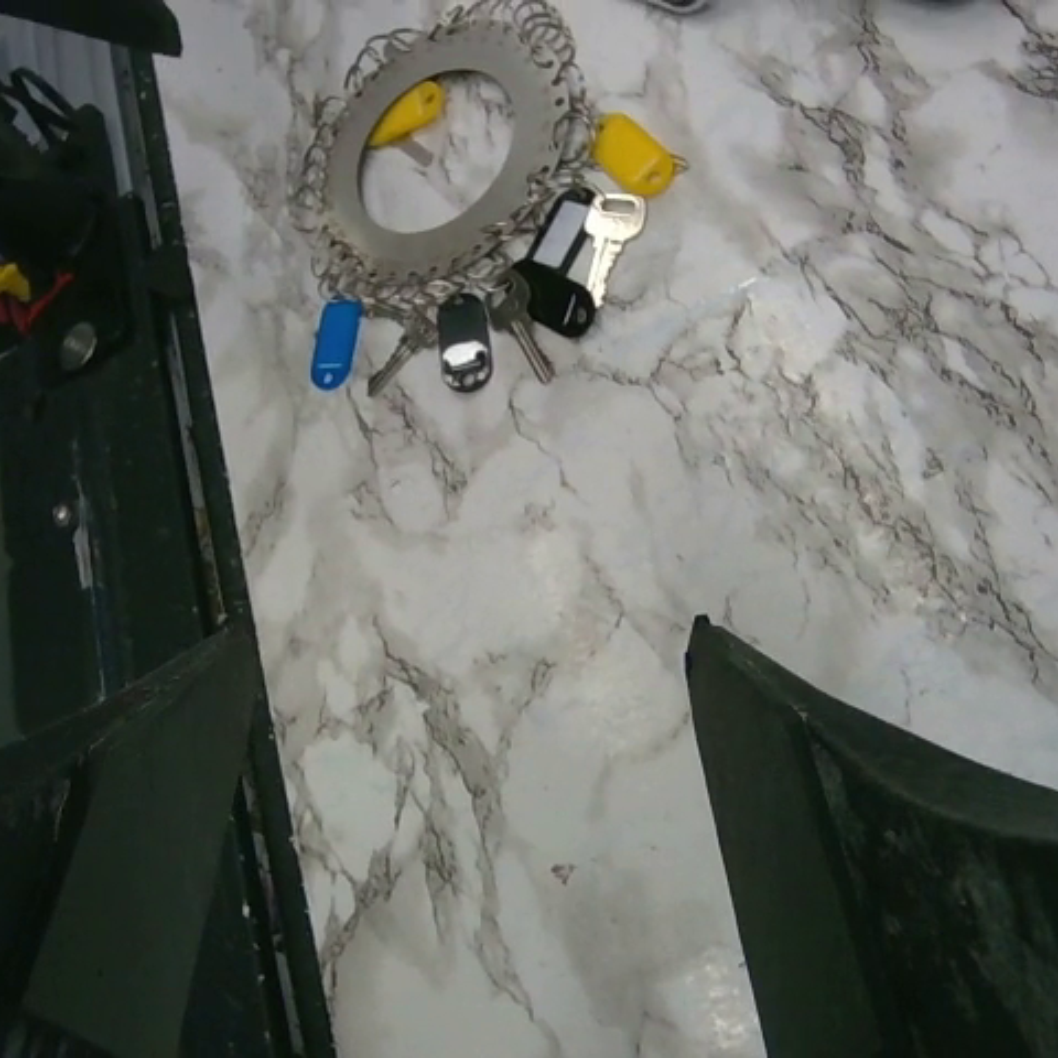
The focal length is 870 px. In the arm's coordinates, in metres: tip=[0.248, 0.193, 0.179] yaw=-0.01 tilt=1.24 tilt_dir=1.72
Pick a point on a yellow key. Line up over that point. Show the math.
Yellow key: pixel (627, 153)
Spot straight below the gripper: (692, 736)
Offset right in the picture ~ -0.005 m
Offset up in the picture ~ 0.237 m
Picture right, in the arm's axes = (cos(yaw), sin(yaw)) = (cos(-0.01), sin(-0.01)) = (1.000, -0.010)
Picture up, in the arm's axes = (-sin(yaw), cos(yaw)) = (0.010, 1.000)
Move = offset right * picture right + offset up * picture up = -0.005 * (1.000, -0.010) + 0.237 * (0.010, 1.000) = (-0.003, 0.237) m
Goal = tip + move = (0.248, 0.193) + (-0.003, 0.237) = (0.245, 0.430) m
Distance to move = sqrt((-0.003)**2 + 0.237**2) = 0.237 m
Lined up before moving (within 0.02 m)? 0.237 >= 0.02, so no
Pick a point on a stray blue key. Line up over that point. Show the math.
Stray blue key: pixel (338, 329)
Spot straight below the gripper: (692, 736)
Offset right in the picture ~ -0.151 m
Offset up in the picture ~ 0.195 m
Picture right, in the arm's axes = (cos(yaw), sin(yaw)) = (cos(-0.01), sin(-0.01)) = (1.000, -0.010)
Picture up, in the arm's axes = (-sin(yaw), cos(yaw)) = (0.010, 1.000)
Move = offset right * picture right + offset up * picture up = -0.151 * (1.000, -0.010) + 0.195 * (0.010, 1.000) = (-0.149, 0.197) m
Goal = tip + move = (0.248, 0.193) + (-0.149, 0.197) = (0.099, 0.390) m
Distance to move = sqrt((-0.149)**2 + 0.197**2) = 0.247 m
Lined up before moving (within 0.02 m)? 0.247 >= 0.02, so no
